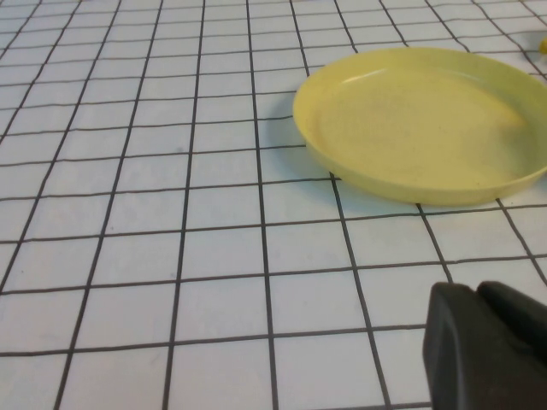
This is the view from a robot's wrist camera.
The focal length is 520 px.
In this image, the depth of the surface at (211, 79) is roughly 0.449 meters.
In this image, the depth of the surface at (467, 176) is roughly 0.336 meters.
The surface at (108, 92) lies at roughly 0.440 meters from the camera.
In camera coordinates, the surface at (379, 190) has a depth of 0.307 meters.
Measured point to point, the surface at (108, 92) and the surface at (467, 176) are 0.294 meters apart.
When the surface at (44, 217) and the surface at (143, 387) are compared by camera distance, the farther is the surface at (44, 217).
Looking through the camera, the surface at (337, 362) is about 0.242 meters away.
